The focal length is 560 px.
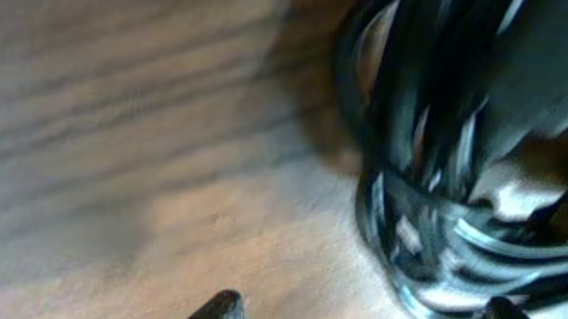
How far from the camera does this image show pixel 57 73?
7.5cm

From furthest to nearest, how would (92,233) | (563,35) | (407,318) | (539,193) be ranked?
1. (407,318)
2. (539,193)
3. (92,233)
4. (563,35)

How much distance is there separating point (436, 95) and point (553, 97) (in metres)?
0.017

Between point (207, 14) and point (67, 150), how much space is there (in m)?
0.028

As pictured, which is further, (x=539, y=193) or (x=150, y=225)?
(x=539, y=193)

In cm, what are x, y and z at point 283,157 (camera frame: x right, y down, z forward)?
(0.0, 0.0, 9.9)

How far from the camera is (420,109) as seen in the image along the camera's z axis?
3.18 inches

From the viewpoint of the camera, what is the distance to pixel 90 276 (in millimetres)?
105

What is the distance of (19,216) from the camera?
9.0cm

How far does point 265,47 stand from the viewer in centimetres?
8.1

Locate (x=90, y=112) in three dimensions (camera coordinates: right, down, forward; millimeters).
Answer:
(-26, -6, 80)

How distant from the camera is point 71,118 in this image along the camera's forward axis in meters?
0.080

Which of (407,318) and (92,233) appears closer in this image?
(92,233)

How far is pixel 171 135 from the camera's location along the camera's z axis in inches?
3.44

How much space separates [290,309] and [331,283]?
12mm

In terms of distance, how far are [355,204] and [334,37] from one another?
0.044m

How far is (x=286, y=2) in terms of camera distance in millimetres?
77

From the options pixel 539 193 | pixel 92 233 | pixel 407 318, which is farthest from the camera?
pixel 407 318

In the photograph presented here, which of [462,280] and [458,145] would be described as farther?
[462,280]

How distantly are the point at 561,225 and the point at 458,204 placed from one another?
40 millimetres

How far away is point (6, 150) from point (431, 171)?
6.0 centimetres

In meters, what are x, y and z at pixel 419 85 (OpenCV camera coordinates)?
(0.019, -0.010, 0.077)

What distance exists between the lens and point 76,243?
98 mm
